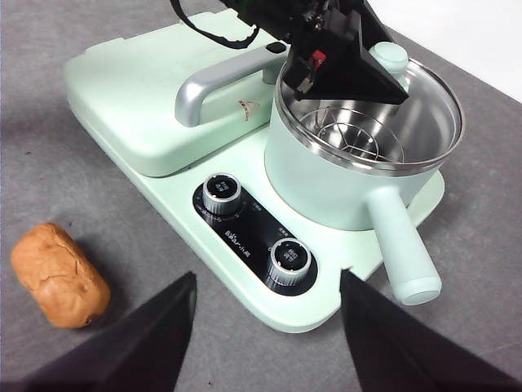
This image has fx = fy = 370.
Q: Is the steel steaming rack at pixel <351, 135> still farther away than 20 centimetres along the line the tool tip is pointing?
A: Yes.
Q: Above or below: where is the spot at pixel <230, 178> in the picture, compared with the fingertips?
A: Above.
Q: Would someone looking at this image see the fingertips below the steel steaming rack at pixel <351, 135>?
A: Yes.
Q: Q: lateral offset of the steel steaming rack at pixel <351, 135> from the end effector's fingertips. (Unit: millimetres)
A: right: 85
